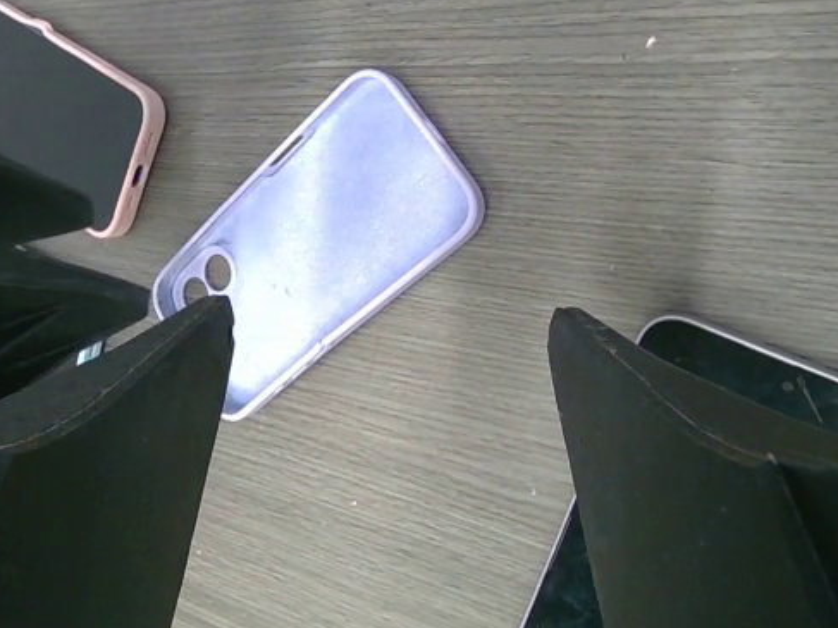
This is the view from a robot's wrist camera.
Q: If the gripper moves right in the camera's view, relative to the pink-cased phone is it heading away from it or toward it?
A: away from it
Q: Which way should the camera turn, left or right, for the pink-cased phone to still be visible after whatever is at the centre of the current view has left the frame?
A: left
